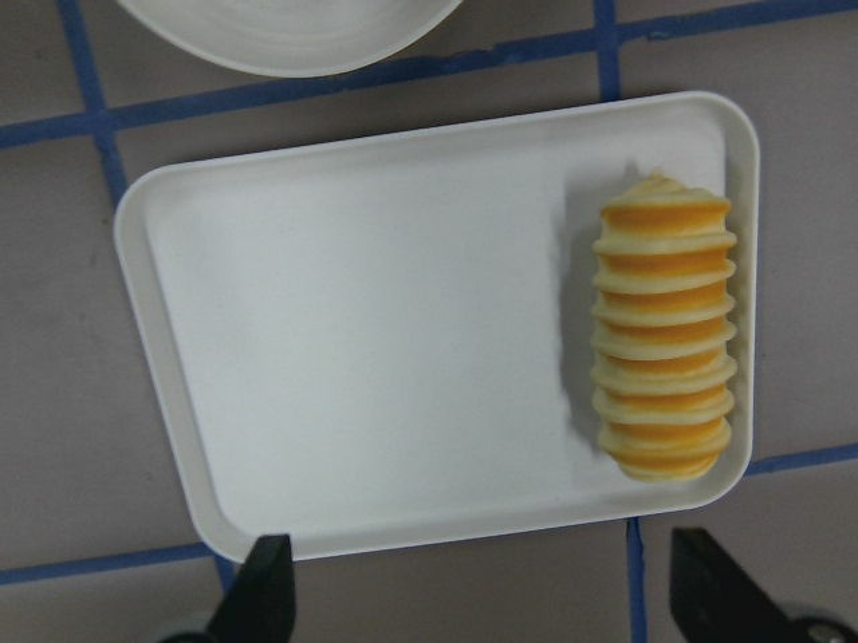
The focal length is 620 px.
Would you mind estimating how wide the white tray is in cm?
31.2
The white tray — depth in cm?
32.9
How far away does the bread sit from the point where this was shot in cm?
28.5
